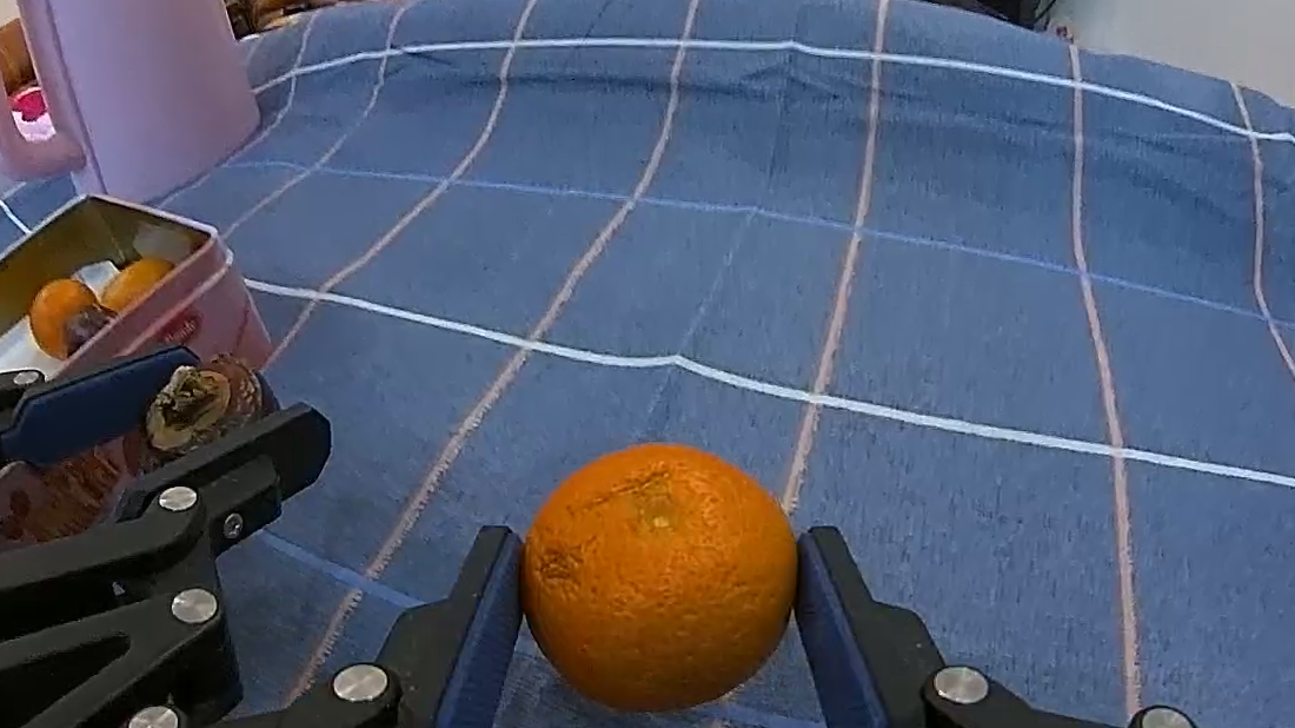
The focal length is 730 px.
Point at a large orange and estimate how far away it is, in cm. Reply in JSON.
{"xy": [661, 557], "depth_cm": 10.2}
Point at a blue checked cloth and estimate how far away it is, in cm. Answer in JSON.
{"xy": [1100, 345], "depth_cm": 20.2}
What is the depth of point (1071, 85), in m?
0.248
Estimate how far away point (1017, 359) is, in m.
0.201
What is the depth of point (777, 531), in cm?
11.0
